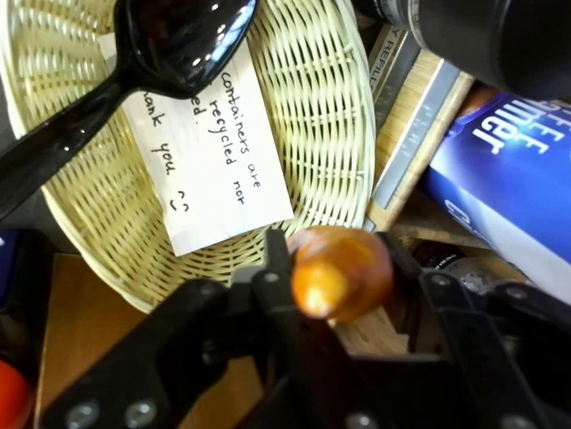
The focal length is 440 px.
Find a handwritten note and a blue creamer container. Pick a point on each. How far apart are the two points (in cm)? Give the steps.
Handwritten note: at (229, 214), depth ≈ 27.5 cm
Blue creamer container: at (533, 185), depth ≈ 18.4 cm
Difference in the image plane ≈ 13.4 cm
Depth difference = 27.5 - 18.4 = 9.1 cm
Total distance = sqrt(difference in the image plane^2 + depth difference^2) = sqrt(13.4^2 + 9.1^2) = 16.2 cm
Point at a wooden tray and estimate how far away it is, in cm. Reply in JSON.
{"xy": [404, 110], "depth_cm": 24.8}
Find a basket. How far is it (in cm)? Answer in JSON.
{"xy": [328, 119], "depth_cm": 24.5}
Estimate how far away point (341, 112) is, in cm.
23.9
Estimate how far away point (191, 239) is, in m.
0.280
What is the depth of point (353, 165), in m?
0.248
